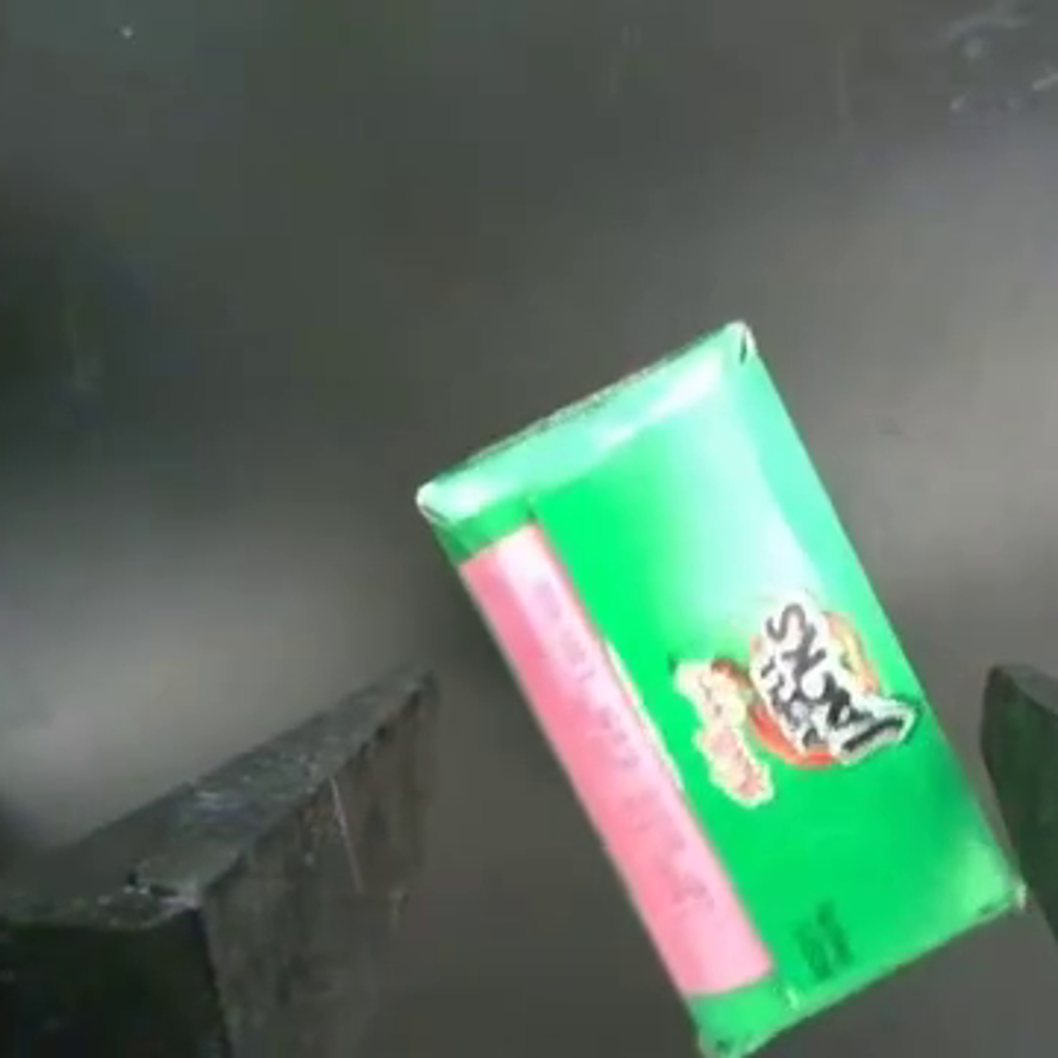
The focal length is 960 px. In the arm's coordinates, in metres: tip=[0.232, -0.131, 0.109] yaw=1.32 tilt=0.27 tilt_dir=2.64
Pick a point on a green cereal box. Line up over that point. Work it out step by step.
Green cereal box: pixel (715, 695)
Spot straight below the gripper: (716, 703)
Gap right in the picture ≈ -0.001 m
Gap up in the picture ≈ 0.002 m
Picture right, in the arm's axes = (cos(yaw), sin(yaw)) = (cos(1.32), sin(1.32)) = (0.248, 0.969)
Picture up, in the arm's axes = (-sin(yaw), cos(yaw)) = (-0.969, 0.248)
Move = gap right * picture right + gap up * picture up = -0.001 * (0.248, 0.969) + 0.002 * (-0.969, 0.248) = (-0.002, 0.000) m
Goal = tip + move = (0.232, -0.131) + (-0.002, 0.000) = (0.230, -0.131) m
Length of the move = sqrt((-0.002)^2 + 0.000^2) = 0.002 m
Lined up already (within 0.02 m)? 0.002 < 0.02, so yes
